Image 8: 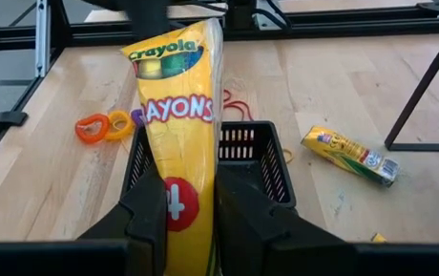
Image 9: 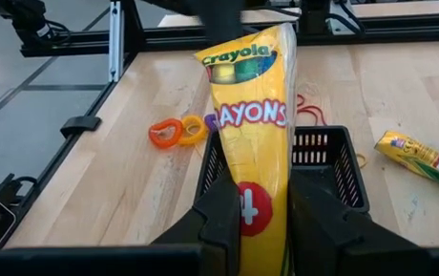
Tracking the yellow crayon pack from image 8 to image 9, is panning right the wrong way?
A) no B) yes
A
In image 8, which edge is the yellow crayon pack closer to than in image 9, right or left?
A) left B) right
A
